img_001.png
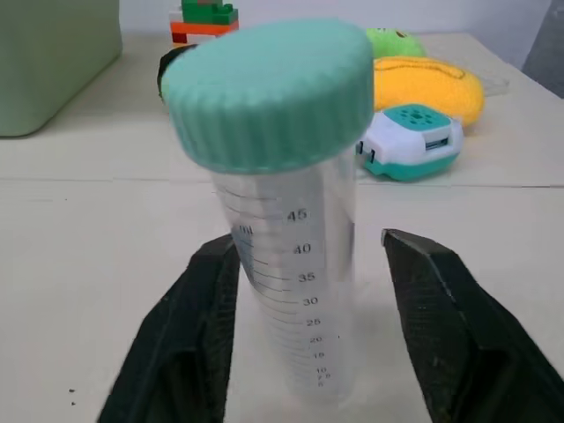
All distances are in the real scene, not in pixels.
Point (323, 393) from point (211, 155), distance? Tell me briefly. Roughly 9.0 cm in a straight line.
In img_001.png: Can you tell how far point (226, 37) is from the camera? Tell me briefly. Somewhere near 7.1 cm.
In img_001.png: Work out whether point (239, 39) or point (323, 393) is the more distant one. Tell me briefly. The more distant is point (323, 393).
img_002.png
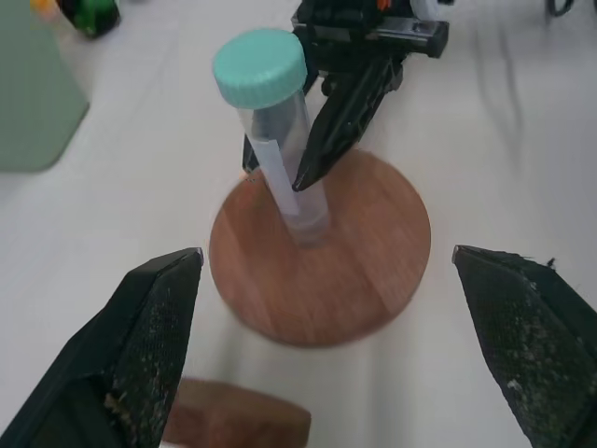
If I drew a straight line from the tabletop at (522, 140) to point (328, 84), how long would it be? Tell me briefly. That's roughly 14.5 cm.
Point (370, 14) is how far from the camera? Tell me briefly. Maybe 16.9 cm.
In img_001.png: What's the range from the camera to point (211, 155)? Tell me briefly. About 5.9 cm from the camera.
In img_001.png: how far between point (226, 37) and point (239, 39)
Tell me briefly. About 0.3 cm, straight-line.
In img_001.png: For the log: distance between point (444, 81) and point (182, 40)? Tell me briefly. Around 25.6 cm.
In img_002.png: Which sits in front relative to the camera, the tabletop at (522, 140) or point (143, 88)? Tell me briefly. That's the tabletop at (522, 140).
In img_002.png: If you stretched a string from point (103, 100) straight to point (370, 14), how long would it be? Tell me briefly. It comes to 29.6 cm.
